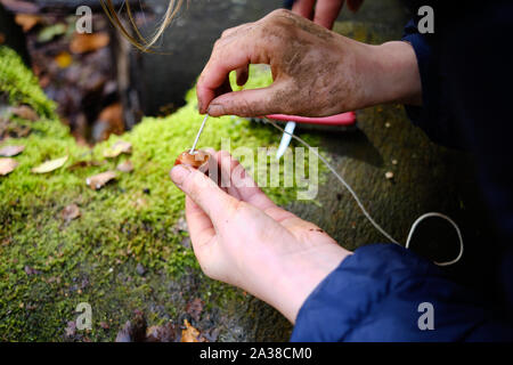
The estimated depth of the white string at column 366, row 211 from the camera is 12.7 in.
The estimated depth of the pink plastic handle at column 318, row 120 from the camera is 13.6 in.
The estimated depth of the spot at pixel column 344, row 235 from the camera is 12.3 in.
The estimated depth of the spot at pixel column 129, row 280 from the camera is 10.9 in.
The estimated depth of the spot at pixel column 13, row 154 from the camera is 12.3 in.
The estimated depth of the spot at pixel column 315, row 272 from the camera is 8.5 in.
